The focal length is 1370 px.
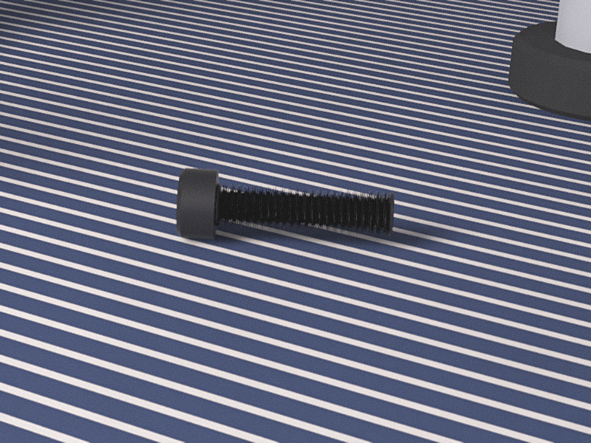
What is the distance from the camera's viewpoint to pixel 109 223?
622 mm

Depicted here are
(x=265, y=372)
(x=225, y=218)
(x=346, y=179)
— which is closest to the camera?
(x=265, y=372)

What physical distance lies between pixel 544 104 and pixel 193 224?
301mm

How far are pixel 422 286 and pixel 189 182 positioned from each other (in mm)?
110

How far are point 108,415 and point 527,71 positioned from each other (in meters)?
0.44

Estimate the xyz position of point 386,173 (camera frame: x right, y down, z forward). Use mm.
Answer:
(47, -24, 703)

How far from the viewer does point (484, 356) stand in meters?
0.52

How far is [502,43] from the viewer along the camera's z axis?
97.0 cm

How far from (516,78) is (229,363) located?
1.301ft

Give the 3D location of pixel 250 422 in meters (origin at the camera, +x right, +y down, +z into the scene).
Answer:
(-0.015, 0.068, 0.463)

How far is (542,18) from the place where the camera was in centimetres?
105.0

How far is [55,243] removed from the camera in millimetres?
597

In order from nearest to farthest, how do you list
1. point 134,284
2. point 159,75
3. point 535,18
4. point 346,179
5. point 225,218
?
point 134,284
point 225,218
point 346,179
point 159,75
point 535,18

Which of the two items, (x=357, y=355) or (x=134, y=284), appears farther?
(x=134, y=284)

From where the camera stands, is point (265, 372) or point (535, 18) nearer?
point (265, 372)

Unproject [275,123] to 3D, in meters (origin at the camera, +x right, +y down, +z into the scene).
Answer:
(-0.011, -0.055, 0.771)

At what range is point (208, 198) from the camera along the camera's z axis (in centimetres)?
59.2

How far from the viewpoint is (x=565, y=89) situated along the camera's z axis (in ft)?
2.64

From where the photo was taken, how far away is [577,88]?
31.47 inches

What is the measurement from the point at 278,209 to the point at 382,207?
0.149ft

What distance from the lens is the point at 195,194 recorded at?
592 mm

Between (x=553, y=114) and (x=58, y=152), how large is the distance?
29.7cm
